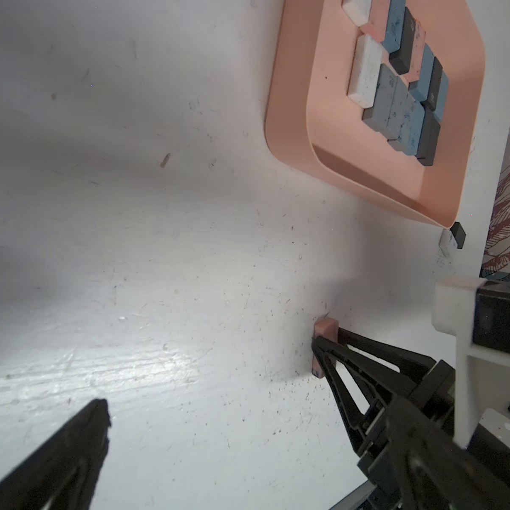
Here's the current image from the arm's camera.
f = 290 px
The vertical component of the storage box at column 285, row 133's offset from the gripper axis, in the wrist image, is 69 millimetres up.
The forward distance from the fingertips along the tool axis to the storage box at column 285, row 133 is 119 millimetres.
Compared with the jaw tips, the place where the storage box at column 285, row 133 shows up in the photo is higher.
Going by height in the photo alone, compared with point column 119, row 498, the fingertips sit higher.
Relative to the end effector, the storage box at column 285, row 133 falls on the right.
